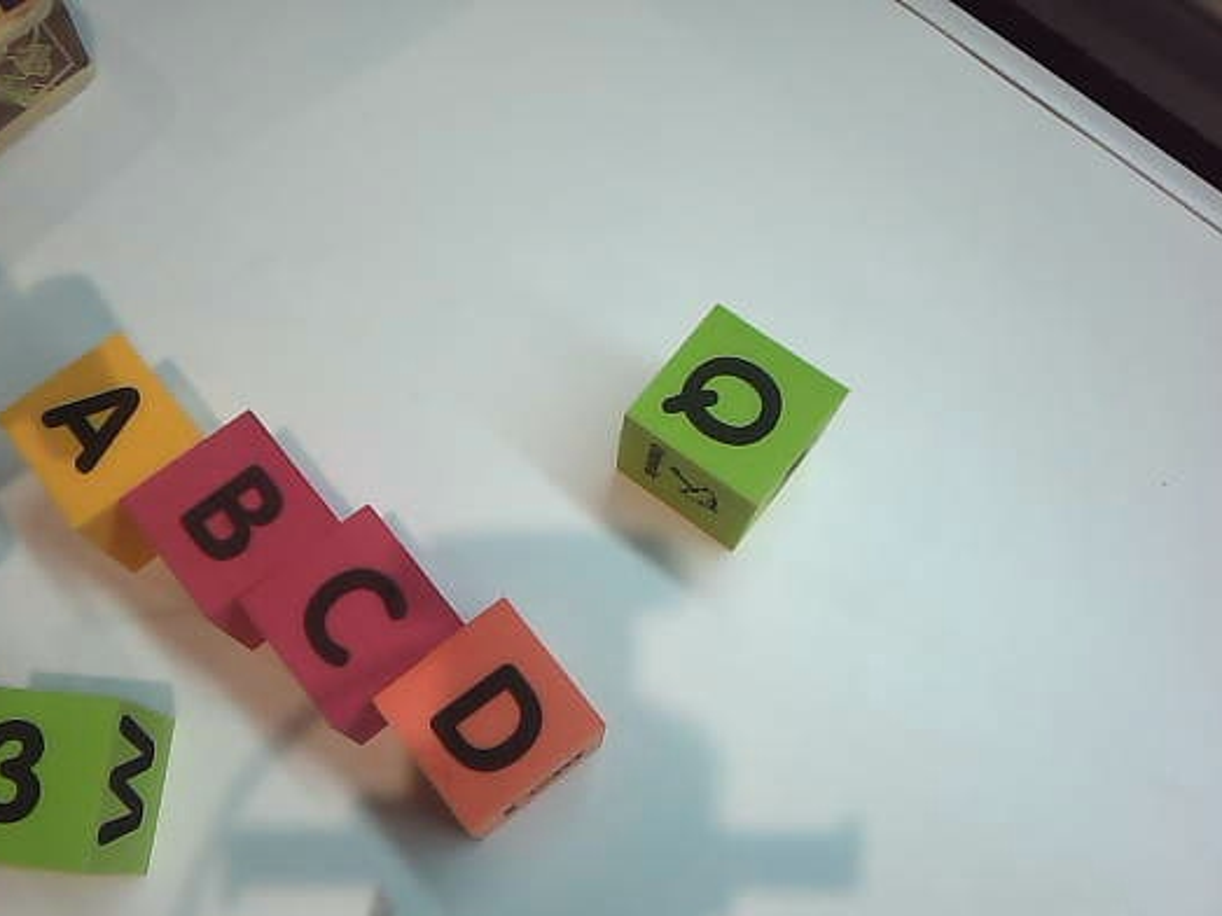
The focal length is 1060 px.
To move the orange block @ (489, 713) onto the spot of the cube @ (734, 410) by the shortest path, which way does it go in the image, left or right?
right
If you removed whichever of the orange block @ (489, 713) or the cube @ (734, 410) is further left in the image, which would remain?
the cube
